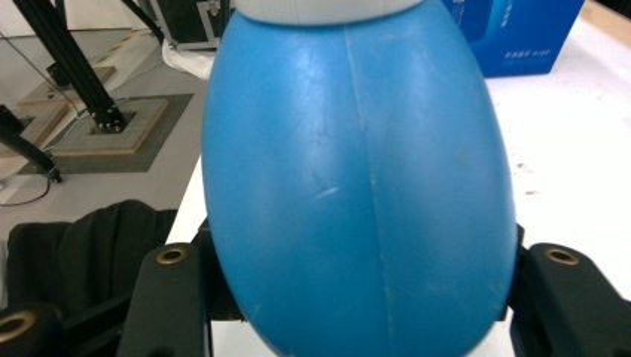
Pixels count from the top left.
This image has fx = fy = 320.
farthest of the blue box at (x=514, y=33) and the bottle at (x=357, y=186): The blue box
the spot at (x=250, y=333) depth from viewpoint: 8 inches
shallower of the spot at (x=447, y=290) and the spot at (x=151, y=49): The spot at (x=447, y=290)
lens-to-spot at (x=94, y=36) distance: 101 inches
estimated 3D distance, the bottle at (x=357, y=186) to the blue box at (x=514, y=33): 15 inches
the spot at (x=58, y=301) vs the spot at (x=167, y=159) farther: The spot at (x=167, y=159)
camera range to the spot at (x=94, y=20): 104 inches
estimated 3D distance, the spot at (x=94, y=36) to the spot at (x=250, y=333): 125 inches
